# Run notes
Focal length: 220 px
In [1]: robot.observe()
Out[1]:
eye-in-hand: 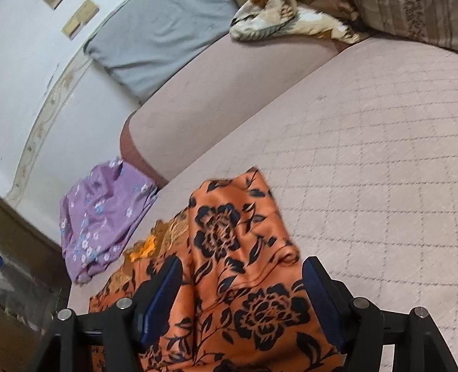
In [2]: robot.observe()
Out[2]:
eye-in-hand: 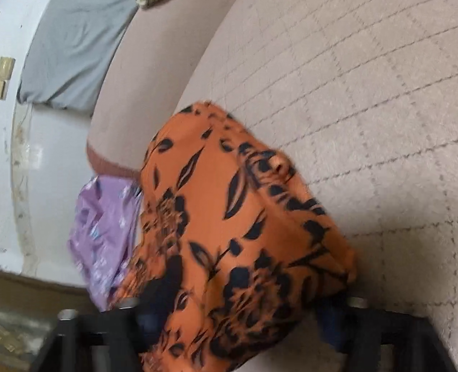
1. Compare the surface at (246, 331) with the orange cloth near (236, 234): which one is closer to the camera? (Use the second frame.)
the surface at (246, 331)
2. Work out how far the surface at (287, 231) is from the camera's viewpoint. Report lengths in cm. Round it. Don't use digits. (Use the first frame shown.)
twenty-three centimetres
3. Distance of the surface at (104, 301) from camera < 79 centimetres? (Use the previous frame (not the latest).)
yes
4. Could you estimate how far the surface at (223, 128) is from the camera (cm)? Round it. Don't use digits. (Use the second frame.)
eighteen centimetres
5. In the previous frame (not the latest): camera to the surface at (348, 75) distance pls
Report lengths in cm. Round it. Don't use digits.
thirty-eight centimetres
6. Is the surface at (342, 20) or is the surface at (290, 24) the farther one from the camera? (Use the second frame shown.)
the surface at (290, 24)
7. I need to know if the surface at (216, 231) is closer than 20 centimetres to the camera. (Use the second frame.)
yes
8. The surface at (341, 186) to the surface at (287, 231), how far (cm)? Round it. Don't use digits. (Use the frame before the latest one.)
eight centimetres
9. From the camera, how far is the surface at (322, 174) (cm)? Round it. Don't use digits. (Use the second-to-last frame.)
twenty-seven centimetres
